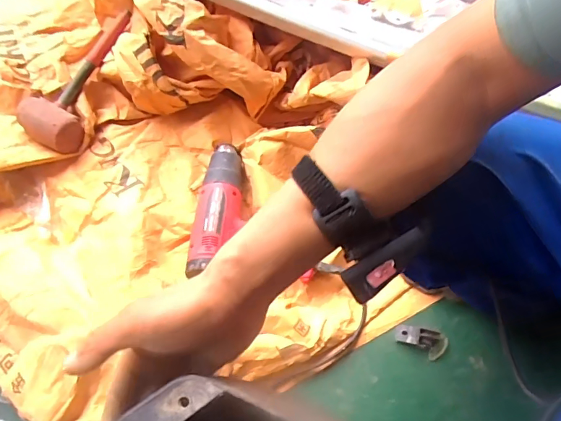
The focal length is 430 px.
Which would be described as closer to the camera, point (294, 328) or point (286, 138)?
point (294, 328)

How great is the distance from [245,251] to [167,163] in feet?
1.665

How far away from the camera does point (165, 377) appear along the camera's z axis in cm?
35.0

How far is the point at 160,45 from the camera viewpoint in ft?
2.423

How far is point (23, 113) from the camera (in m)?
0.755

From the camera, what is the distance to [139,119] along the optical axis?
32.24 inches

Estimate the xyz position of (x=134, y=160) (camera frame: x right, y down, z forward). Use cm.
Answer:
(-25.0, -8.6, 74.3)

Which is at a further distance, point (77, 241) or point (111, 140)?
point (111, 140)

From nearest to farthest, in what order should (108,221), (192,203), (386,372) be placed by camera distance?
1. (386,372)
2. (108,221)
3. (192,203)

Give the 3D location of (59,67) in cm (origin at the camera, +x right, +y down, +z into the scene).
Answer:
(-43.3, -28.0, 85.7)

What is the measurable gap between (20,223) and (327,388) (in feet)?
1.806

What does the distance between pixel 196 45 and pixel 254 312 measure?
51.1cm

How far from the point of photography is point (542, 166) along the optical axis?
37.5 centimetres

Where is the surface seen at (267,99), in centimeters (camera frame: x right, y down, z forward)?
(-2.1, -18.9, 73.4)

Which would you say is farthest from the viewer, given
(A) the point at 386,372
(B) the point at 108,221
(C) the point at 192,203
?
(C) the point at 192,203

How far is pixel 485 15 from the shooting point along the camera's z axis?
0.888 ft

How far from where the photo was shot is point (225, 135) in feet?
2.611

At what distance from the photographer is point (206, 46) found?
68.8 cm

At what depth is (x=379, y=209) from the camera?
0.305m

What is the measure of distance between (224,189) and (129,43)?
33.1 centimetres

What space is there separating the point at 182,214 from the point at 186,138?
163mm

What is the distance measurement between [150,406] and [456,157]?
27.2 centimetres

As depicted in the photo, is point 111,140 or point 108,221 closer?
point 108,221
